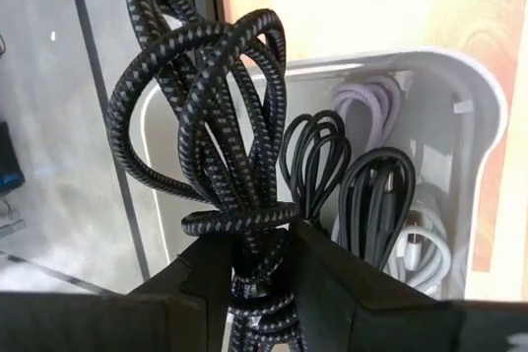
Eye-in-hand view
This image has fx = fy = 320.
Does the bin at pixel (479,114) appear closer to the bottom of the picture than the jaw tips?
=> nope
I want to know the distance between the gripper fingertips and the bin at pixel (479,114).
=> 112mm
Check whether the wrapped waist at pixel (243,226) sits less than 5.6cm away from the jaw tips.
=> yep
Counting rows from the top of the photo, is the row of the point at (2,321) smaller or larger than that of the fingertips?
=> larger
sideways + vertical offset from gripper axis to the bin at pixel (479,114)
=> right 98mm; up 34mm
